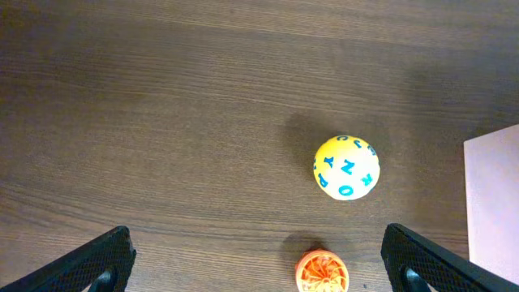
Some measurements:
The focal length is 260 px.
(1) vector from the fingertips to the small orange toy, camera axes (x right, y up, z backward), in centimeters?
Solution: [6.1, -8.9, -16.3]
(2) how far away is the yellow ball from the gripper's fingertips in x, y and z? use centimeters and camera axes x right, y up, z backward, measuring from the fingertips.
Solution: [8.1, 1.4, -14.9]
